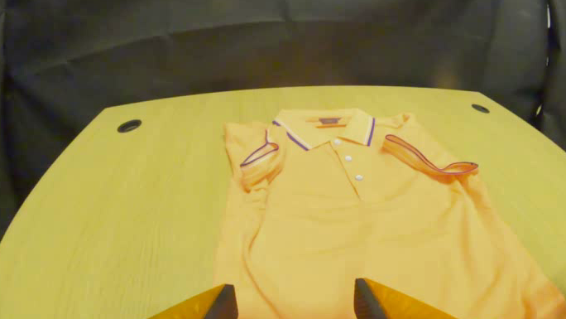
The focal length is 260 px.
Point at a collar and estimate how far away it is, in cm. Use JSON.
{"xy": [301, 123], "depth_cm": 46.1}
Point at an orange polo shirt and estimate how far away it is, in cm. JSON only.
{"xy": [356, 204], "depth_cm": 30.4}
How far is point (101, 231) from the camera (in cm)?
25.3
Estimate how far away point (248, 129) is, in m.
0.444
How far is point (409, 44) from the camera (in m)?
0.624
